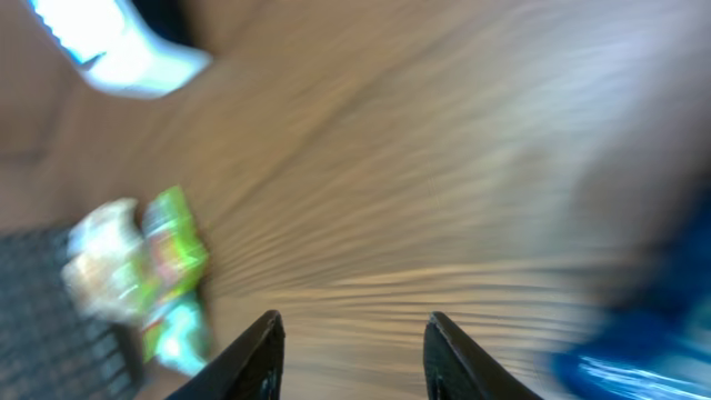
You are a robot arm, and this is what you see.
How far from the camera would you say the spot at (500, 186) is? Its depth is about 18 centimeters.
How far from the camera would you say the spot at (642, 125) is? Its depth is about 14 centimeters.
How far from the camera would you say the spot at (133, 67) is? Its depth is about 30 centimeters.
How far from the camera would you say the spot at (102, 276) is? Its depth is about 51 centimeters.
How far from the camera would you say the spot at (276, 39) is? Its depth is about 26 centimeters.
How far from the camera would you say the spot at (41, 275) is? Its depth is about 58 centimeters.
